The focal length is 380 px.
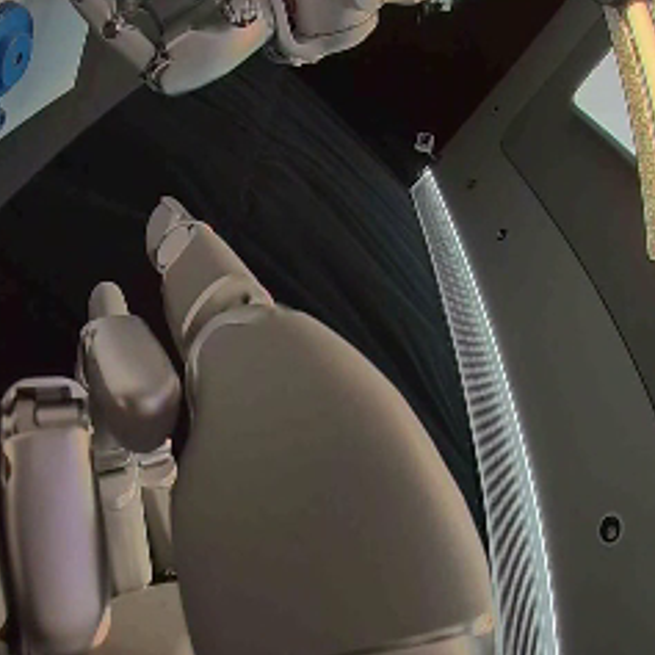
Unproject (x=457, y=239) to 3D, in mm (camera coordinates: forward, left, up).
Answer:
(2604, -930, 493)

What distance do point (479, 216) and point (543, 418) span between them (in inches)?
49.42

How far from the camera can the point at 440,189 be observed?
116.01 inches

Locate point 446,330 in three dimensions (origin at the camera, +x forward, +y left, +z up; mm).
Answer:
(2286, -733, -8)

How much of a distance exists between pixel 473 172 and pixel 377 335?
1.818 m

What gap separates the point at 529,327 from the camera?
191.7 cm

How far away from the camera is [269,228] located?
3.978ft

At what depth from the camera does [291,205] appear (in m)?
1.418

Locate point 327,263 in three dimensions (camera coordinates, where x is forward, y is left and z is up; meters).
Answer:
(1.424, -0.003, 0.192)

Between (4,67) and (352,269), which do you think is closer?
(4,67)

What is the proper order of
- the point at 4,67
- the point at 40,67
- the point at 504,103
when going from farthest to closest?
the point at 504,103 > the point at 40,67 > the point at 4,67

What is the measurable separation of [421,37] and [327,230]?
1.949 meters

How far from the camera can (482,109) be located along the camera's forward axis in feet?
9.548

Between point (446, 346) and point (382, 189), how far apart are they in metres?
1.006

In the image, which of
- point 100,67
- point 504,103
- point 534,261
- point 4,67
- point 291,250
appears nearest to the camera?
point 4,67

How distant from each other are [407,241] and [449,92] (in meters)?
1.294

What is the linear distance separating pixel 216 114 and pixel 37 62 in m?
1.189

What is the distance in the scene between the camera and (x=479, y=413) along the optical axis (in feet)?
6.384

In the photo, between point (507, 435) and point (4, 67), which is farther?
point (507, 435)

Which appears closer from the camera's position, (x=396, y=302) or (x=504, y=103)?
(x=396, y=302)

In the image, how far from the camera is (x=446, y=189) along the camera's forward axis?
2.900 metres

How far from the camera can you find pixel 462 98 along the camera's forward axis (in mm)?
2937

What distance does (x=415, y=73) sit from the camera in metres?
2.748
